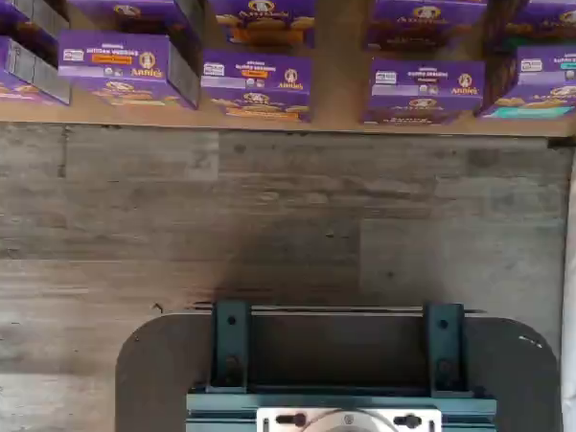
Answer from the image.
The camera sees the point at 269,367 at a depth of 675 millimetres.
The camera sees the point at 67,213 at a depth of 1026 millimetres.
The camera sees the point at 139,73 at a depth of 741 millimetres.
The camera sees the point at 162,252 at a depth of 1016 millimetres.
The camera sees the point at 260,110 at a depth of 854 millimetres.
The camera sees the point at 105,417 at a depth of 1014 millimetres.
